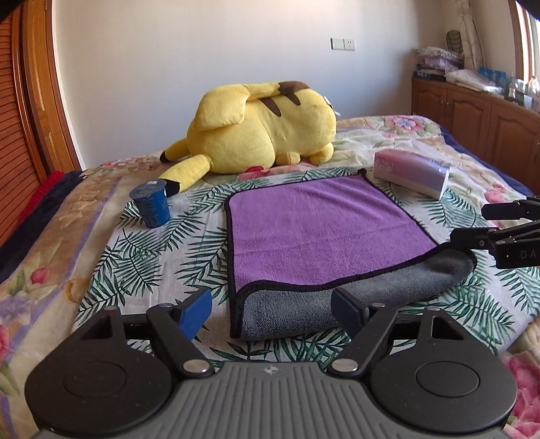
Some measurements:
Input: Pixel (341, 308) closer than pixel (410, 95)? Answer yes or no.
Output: Yes.
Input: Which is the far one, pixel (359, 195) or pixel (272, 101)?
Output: Pixel (272, 101).
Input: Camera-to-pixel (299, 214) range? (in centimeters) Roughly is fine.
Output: 38cm.
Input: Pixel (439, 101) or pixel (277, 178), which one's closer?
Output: Pixel (277, 178).
